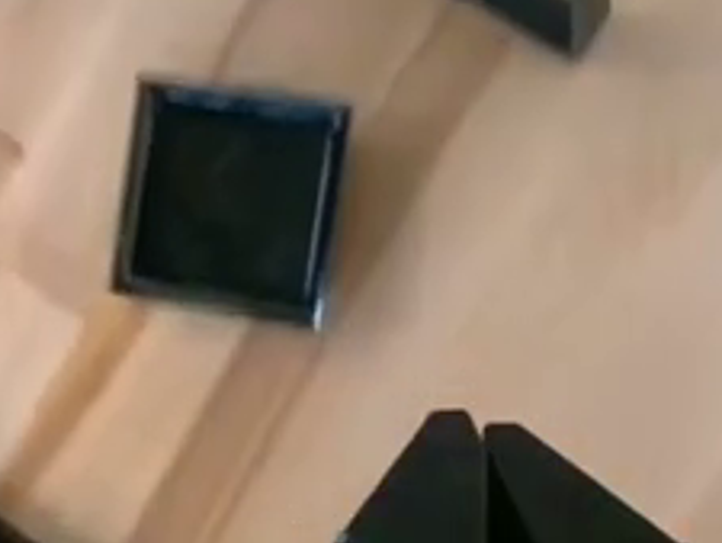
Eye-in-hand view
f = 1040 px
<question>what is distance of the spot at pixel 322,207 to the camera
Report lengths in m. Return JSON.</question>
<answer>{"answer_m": 0.292}</answer>
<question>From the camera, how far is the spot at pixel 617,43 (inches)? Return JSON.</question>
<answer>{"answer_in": 11.1}</answer>
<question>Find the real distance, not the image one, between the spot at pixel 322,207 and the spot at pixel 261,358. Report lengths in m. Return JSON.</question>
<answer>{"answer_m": 0.049}</answer>
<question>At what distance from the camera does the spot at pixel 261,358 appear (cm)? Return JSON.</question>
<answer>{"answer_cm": 30.5}</answer>
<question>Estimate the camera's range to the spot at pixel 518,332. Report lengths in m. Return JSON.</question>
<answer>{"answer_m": 0.290}</answer>
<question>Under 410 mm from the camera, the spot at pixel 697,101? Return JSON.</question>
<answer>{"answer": true}</answer>
